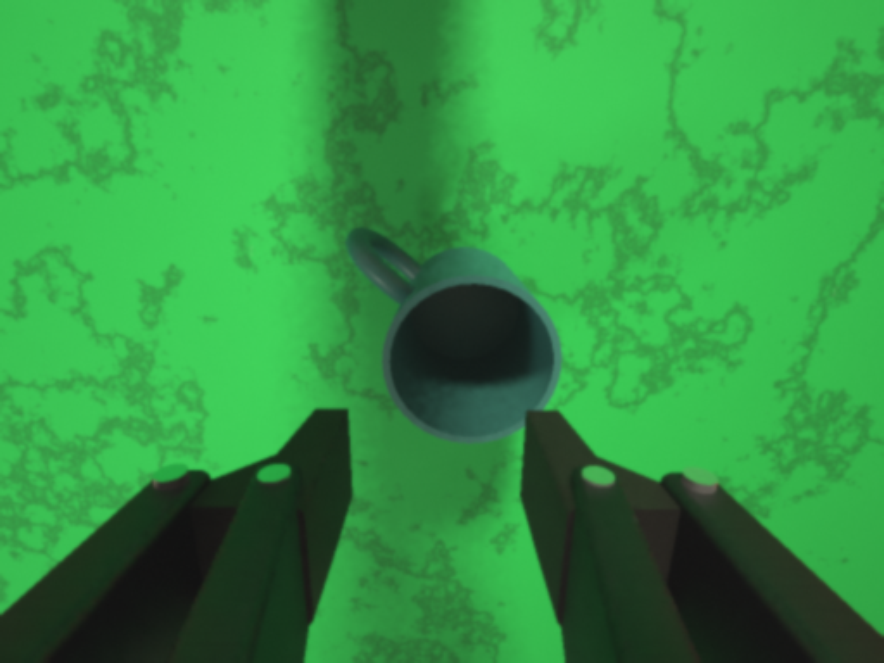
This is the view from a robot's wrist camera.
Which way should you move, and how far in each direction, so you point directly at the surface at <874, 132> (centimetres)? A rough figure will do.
23 cm right / 9 cm up

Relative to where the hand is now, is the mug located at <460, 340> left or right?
Right

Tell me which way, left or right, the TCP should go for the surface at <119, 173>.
Left

